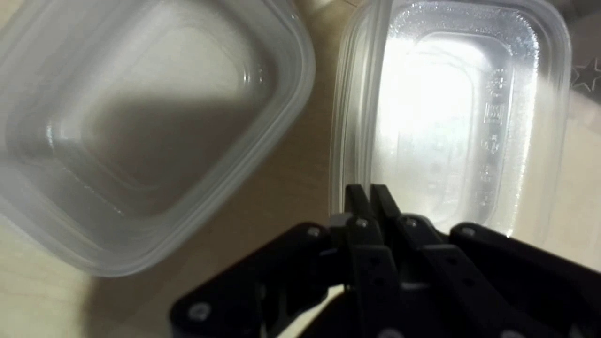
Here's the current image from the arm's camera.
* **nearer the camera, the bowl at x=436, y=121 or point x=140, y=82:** The bowl at x=436, y=121
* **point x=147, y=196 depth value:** 28 cm
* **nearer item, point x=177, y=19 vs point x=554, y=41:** Point x=554, y=41
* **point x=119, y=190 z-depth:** 28 cm
